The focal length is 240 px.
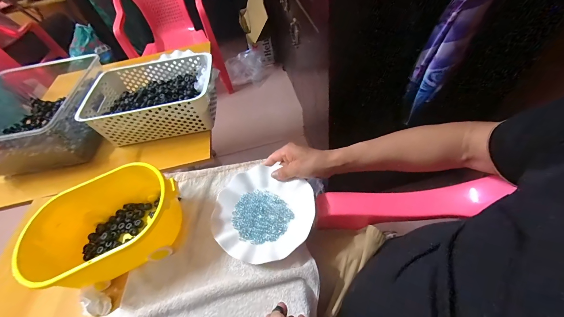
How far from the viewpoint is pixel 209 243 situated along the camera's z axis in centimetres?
45.9

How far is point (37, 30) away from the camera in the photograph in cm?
141.9

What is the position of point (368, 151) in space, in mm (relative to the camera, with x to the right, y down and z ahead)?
(154, -13, 438)

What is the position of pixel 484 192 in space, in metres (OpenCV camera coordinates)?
(0.336, 0.057, 0.406)

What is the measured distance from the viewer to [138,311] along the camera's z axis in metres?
0.379

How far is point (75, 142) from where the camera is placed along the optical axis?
1.907 ft

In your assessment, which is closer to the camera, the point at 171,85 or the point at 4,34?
the point at 171,85

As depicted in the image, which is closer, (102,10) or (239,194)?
(239,194)

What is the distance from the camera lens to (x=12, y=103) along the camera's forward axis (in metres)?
1.088

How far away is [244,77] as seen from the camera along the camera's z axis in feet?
5.035

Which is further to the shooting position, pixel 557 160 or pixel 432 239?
pixel 432 239

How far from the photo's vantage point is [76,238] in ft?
1.515

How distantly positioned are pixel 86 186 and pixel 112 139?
215mm

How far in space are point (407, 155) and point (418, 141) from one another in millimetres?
29

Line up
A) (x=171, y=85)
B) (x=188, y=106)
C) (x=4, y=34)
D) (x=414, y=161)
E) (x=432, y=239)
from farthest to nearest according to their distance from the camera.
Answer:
(x=4, y=34), (x=171, y=85), (x=188, y=106), (x=414, y=161), (x=432, y=239)

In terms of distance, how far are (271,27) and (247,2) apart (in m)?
0.363

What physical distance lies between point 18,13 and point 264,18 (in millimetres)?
1796

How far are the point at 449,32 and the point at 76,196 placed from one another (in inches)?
29.10

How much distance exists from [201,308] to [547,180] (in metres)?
0.486

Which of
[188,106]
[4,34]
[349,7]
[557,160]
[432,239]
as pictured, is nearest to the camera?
[557,160]

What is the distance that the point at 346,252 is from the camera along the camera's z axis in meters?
0.457

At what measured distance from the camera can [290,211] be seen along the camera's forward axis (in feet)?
1.473

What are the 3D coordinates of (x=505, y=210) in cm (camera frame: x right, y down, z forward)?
(27.5, 6.4, 30.1)
